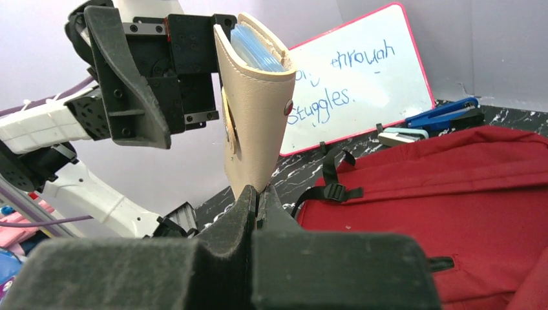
<question>Would the blue stapler at pixel 457,114 make it through a 3 centimetres-wide passage? Reply YES or NO.</question>
<answer>NO</answer>
<question>depth of the beige wallet
In cm, please. Roughly is fine. Spell it out.</question>
<answer>twelve centimetres</answer>
<question>Which is closest to the camera between the blue stapler at pixel 457,114 and the bag at pixel 450,190?</question>
<answer>the bag</answer>
